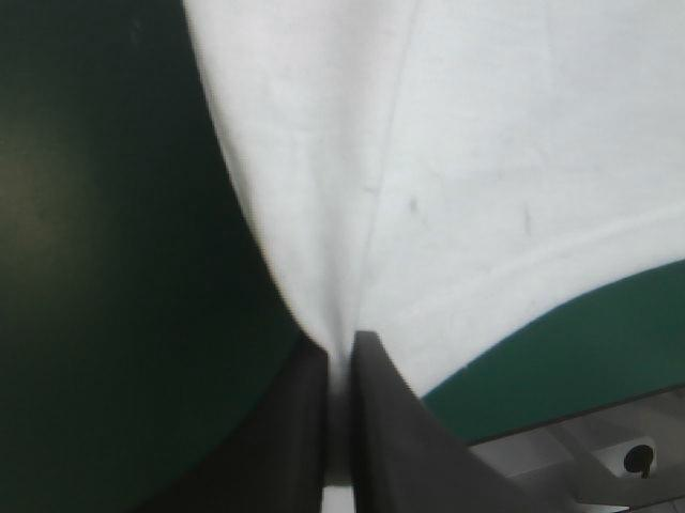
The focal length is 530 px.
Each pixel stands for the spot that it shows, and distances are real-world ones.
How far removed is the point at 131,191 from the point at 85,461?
9.4 cm

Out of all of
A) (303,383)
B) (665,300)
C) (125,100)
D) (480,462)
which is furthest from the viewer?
(665,300)

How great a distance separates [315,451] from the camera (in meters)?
0.08

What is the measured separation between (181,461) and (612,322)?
0.17 m

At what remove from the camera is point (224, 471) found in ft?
0.22

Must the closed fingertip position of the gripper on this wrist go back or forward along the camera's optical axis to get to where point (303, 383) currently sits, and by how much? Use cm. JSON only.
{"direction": "back", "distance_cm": 2.9}

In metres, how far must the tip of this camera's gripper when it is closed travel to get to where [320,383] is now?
0.03

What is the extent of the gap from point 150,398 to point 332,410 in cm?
10.1

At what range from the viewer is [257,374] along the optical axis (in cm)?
18.3

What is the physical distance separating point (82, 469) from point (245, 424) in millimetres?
134

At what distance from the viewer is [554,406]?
206mm

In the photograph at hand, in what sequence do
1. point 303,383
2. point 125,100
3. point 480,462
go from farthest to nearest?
point 125,100, point 303,383, point 480,462

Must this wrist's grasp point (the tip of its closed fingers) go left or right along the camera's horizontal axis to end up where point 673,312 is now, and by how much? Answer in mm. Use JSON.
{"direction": "right", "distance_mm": 127}

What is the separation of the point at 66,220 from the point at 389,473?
13.4 centimetres

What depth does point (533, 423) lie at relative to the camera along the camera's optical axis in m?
0.21

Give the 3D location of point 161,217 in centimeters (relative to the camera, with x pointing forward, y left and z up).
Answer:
(16.5, 5.5, 0.4)

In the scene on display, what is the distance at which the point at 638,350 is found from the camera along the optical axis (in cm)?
20.6

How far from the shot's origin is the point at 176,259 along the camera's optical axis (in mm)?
169

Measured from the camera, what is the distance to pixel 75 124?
0.16 meters

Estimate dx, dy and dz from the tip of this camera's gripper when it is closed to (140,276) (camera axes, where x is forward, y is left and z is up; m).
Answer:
(0.048, 0.064, 0.017)

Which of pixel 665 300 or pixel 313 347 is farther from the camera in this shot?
pixel 665 300

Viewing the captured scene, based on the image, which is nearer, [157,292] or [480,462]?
[480,462]

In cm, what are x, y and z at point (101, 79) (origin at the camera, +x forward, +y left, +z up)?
(15.4, 6.8, 4.4)

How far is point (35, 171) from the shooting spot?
157 millimetres

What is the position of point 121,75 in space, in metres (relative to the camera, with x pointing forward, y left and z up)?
(0.155, 0.063, 0.045)

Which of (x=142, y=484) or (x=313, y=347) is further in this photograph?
(x=142, y=484)
